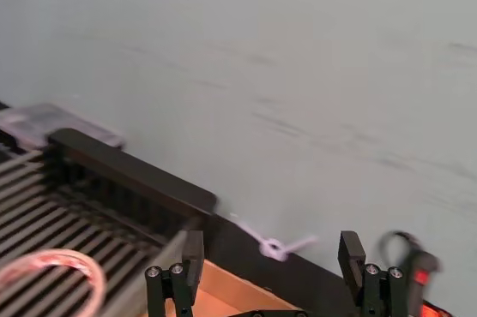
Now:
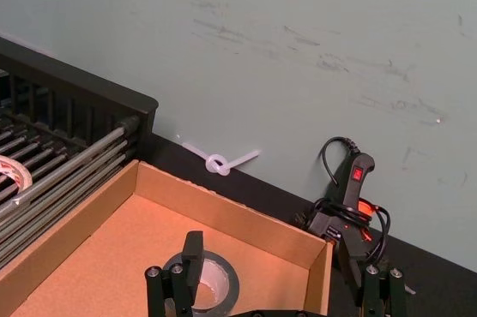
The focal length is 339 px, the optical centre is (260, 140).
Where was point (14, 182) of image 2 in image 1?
[87, 278]
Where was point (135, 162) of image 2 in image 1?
hidden
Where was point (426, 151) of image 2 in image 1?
out of view
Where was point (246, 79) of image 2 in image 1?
[304, 169]
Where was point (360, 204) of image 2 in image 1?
[424, 309]
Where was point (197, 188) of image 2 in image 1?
[257, 290]
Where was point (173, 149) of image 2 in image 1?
[230, 230]
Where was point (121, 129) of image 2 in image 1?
[187, 233]
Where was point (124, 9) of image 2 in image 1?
[188, 100]
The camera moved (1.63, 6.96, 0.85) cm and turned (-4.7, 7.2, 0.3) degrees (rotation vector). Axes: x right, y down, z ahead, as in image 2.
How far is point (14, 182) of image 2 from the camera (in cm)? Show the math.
In image 1: (87, 278)
Lens distortion: small
Corrected for the turn = (87, 278) rotated by (4.7, -7.2, -0.3) degrees = (37, 257)
Shift in y = 257 - 182 = 75 px
Pixels from centre = 257 - 140 = 117 px
Depth = (focal length × move down - pixels from centre × move ahead) / shift = (339 × 6.96 - 117 × 0.85) / 75 = (2359.44 - 99.45) / 75 = 2259.99 / 75 = 30.1 cm
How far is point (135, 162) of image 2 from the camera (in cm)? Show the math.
In image 1: hidden, so can't triangulate
Depth by eye ≈ 32.0 cm
